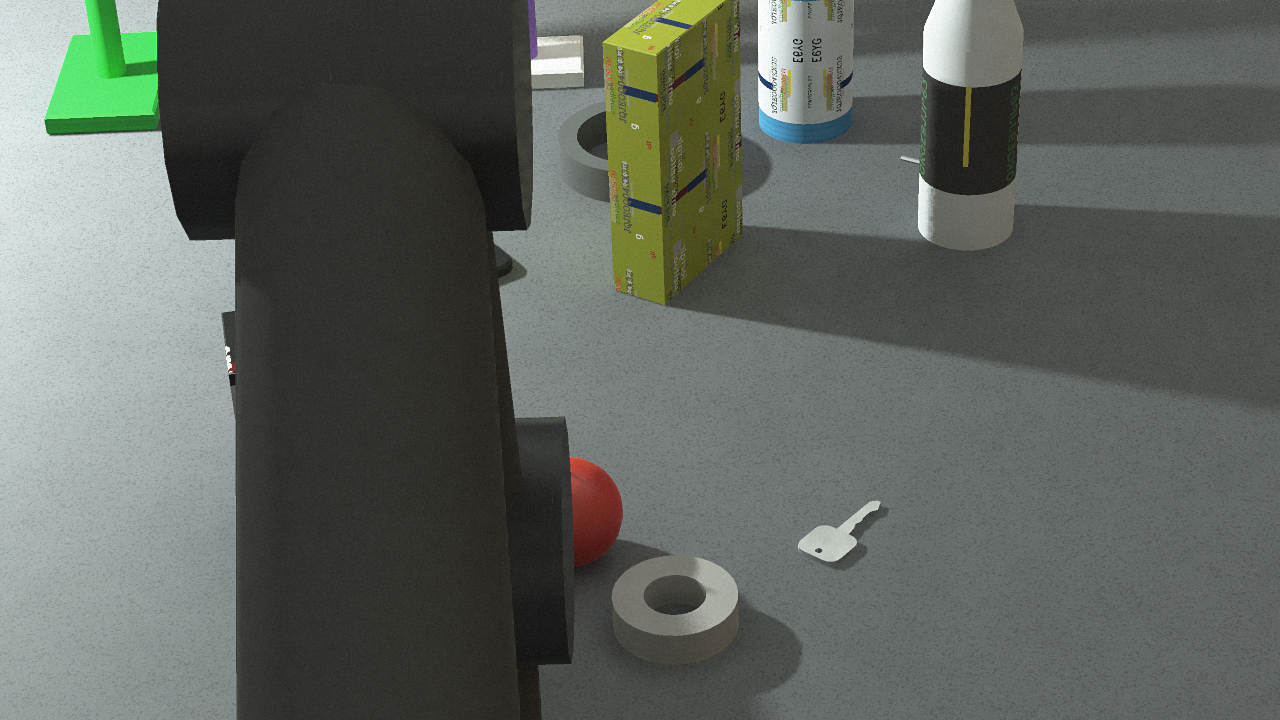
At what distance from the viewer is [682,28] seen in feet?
4.965

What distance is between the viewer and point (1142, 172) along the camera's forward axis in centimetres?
169.6

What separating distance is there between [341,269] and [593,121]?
98.7 cm

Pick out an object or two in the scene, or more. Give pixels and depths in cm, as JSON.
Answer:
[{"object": "key", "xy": [835, 540], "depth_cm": 138.2}, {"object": "box", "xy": [673, 143], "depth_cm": 153.4}]

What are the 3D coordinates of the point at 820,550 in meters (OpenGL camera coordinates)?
(0.096, -0.101, -1.377)

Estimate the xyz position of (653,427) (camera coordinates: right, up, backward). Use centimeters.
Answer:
(0.8, -3.8, -147.8)

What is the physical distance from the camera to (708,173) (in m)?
1.584

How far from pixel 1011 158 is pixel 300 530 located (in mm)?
957

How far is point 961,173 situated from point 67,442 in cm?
55.9

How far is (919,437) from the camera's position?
1.462 meters

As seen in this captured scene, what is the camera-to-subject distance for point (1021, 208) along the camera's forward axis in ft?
5.459

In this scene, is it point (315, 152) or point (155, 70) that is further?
point (155, 70)

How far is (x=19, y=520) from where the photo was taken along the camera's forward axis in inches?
56.13

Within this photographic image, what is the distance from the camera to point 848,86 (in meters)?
1.737

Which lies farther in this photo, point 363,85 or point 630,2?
point 630,2

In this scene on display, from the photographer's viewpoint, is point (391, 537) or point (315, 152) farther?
point (315, 152)

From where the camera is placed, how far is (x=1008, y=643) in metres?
1.313

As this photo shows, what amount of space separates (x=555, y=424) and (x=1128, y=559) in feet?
1.408
